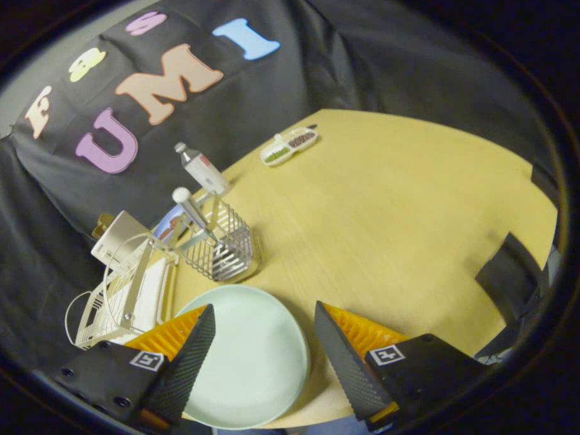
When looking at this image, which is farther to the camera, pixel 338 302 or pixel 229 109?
pixel 229 109

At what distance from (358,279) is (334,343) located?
93 millimetres

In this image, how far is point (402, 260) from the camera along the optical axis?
0.169m

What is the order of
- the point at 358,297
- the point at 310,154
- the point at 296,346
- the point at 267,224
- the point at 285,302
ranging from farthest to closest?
the point at 310,154 → the point at 267,224 → the point at 285,302 → the point at 358,297 → the point at 296,346

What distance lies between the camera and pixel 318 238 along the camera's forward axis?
0.816 feet

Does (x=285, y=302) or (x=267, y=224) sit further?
(x=267, y=224)

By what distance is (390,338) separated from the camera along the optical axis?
83mm

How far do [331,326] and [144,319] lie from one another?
0.384 m

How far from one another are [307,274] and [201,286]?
0.188 metres

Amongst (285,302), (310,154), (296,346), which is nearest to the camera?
(296,346)

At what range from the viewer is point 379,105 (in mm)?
693

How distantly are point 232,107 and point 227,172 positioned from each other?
30.2 cm

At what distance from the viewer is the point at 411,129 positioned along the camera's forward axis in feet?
1.047

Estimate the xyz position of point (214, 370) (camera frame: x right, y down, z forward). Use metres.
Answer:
(-0.077, 0.194, 0.157)

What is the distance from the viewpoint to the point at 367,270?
18.2 cm

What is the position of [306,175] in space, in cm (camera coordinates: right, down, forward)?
(3.2, -8.9, 38.0)

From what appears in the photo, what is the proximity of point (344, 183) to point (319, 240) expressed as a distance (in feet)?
0.385

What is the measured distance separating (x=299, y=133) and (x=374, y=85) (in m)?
0.504

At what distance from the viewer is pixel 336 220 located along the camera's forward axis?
0.836 feet

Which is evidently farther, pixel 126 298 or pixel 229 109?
pixel 229 109

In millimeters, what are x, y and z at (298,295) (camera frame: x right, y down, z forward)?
(11, 92, 200)

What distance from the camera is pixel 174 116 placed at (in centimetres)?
62.9

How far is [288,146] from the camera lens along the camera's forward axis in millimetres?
498
